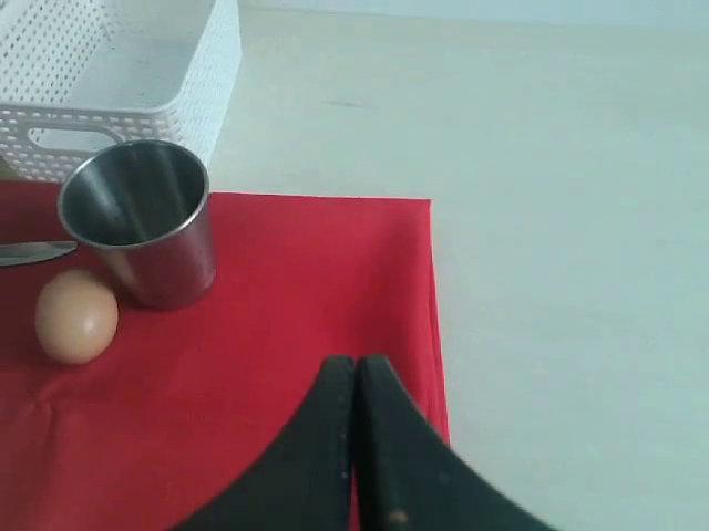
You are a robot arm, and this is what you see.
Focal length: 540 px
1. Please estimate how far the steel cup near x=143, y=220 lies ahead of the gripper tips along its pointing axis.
About 0.234 m.
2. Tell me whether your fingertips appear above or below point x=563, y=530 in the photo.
Above.
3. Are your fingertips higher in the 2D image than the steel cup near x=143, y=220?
No.
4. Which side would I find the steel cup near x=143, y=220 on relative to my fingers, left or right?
Left.
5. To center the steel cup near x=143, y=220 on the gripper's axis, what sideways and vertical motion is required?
0.130 m to the left / 0.037 m down.
